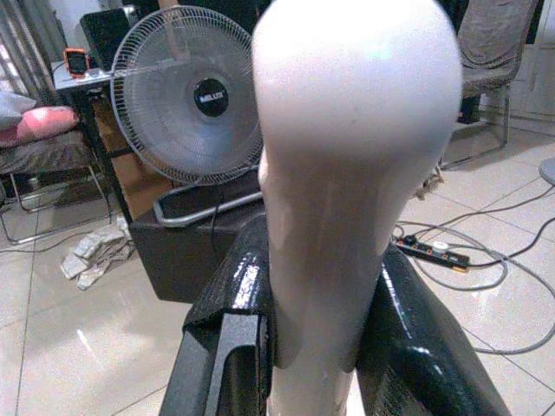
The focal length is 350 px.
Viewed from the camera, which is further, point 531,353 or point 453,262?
point 453,262

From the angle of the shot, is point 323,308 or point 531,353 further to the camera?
point 531,353

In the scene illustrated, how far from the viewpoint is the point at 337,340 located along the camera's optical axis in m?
0.066

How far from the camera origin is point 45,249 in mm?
1319

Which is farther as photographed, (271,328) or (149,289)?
(149,289)

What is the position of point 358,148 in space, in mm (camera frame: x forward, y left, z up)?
(55, -12, 9)

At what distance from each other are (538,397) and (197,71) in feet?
3.208

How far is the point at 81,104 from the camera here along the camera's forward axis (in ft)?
2.916

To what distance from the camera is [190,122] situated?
2.623 feet

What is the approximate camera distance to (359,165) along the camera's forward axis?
5.6 centimetres

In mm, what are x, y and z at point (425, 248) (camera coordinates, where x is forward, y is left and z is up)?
(1048, -429, -124)

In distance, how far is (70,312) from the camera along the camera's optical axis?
1.029 m

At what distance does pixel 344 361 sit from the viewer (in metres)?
0.072

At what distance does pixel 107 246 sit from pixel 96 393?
0.494m

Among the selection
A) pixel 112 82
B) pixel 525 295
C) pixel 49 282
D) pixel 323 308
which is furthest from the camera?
pixel 49 282

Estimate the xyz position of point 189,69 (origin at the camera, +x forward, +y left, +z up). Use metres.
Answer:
(0.787, 0.202, 0.304)

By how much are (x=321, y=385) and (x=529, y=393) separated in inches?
34.06

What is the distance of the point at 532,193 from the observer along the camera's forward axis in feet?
4.119

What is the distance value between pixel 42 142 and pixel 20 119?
0.330 feet

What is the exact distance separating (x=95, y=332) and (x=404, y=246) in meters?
0.904

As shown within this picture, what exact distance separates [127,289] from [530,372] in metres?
1.051

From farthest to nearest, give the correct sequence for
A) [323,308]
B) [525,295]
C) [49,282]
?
[49,282], [525,295], [323,308]

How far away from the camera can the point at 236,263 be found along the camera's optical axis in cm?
6.7
